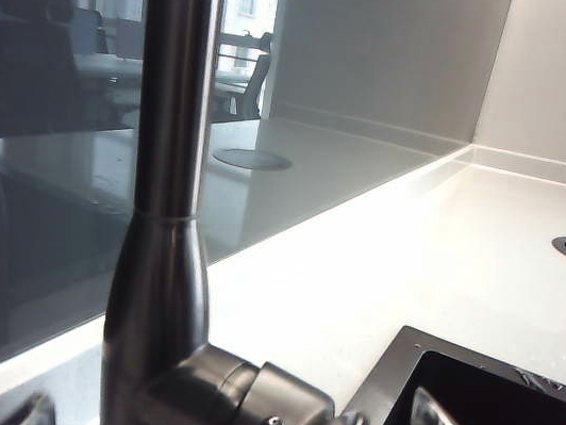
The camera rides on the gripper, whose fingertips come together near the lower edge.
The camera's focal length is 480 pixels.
How much more forward travel do the fingers need to be level with the lever handle @ (269, 423)? Roughly is fine. Around 4 cm forward.
Is the pointing axis of your fingers within 2 cm of the lever handle @ (269, 423)? Yes or no? No.
